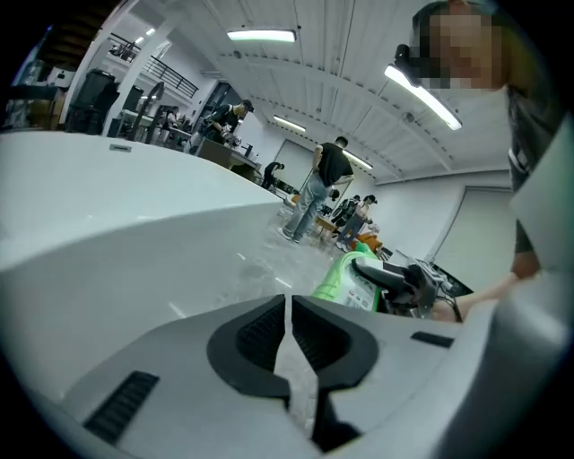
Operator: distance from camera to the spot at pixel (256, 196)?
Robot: Roughly 56.2 centimeters
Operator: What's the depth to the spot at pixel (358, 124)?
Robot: Roughly 262.2 centimeters
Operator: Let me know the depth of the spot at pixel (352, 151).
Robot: Roughly 369.1 centimeters
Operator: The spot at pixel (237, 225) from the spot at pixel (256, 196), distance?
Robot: Roughly 20.8 centimeters
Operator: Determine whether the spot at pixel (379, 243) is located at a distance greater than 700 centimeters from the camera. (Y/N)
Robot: N
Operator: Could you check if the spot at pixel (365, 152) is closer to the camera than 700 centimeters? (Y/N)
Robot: Y
